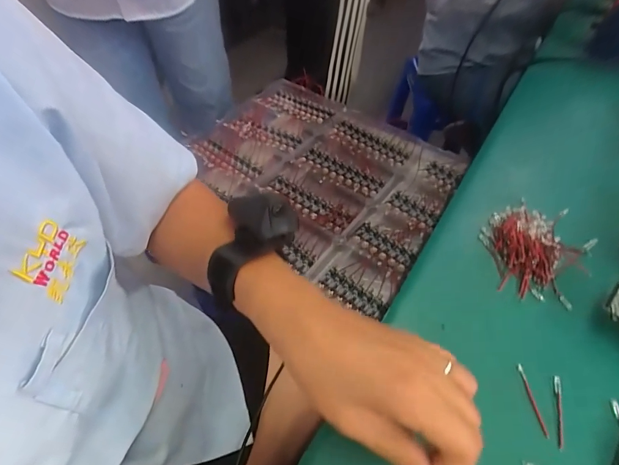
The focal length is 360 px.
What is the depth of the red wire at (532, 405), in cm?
26.0
